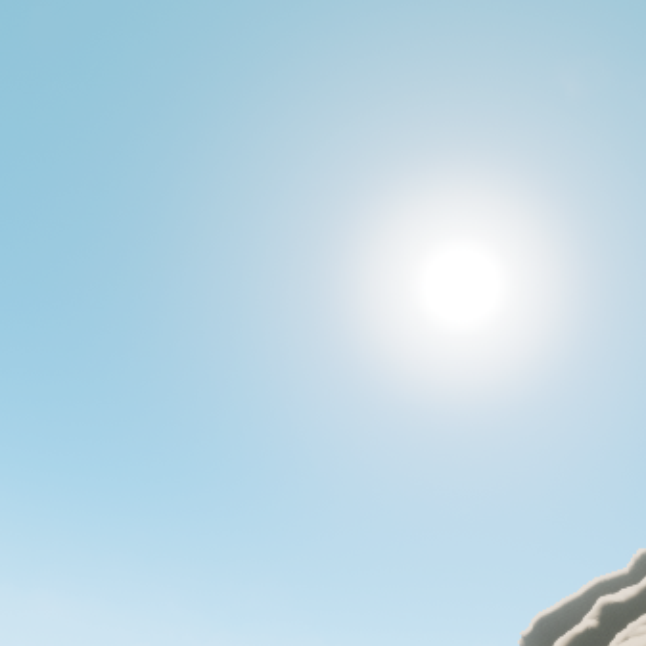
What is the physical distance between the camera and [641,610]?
132ft

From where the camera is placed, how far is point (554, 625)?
5173 cm

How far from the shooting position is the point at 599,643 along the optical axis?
123 ft

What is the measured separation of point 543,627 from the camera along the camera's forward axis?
5257 centimetres

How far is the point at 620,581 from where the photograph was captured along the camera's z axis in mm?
49082

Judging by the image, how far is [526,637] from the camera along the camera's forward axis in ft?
183

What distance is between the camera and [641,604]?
132ft
